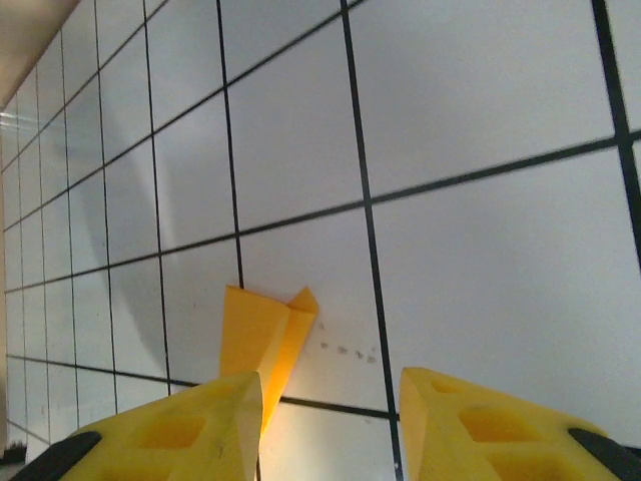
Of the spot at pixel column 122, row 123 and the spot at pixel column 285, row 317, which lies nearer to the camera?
When the spot at pixel column 122, row 123 and the spot at pixel column 285, row 317 are compared by distance to the camera, the closer is the spot at pixel column 285, row 317.

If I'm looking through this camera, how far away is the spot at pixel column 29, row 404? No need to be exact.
Along the camera's viewing axis, the spot at pixel column 29, row 404 is 21 inches out.

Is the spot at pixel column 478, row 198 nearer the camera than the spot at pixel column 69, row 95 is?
yes

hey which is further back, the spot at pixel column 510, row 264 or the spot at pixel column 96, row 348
Between the spot at pixel column 510, row 264 and the spot at pixel column 96, row 348, the object deeper in the scene is the spot at pixel column 96, row 348.

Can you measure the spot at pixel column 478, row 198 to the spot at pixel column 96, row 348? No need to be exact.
The spot at pixel column 96, row 348 lies at a distance from the spot at pixel column 478, row 198 of about 16 inches.

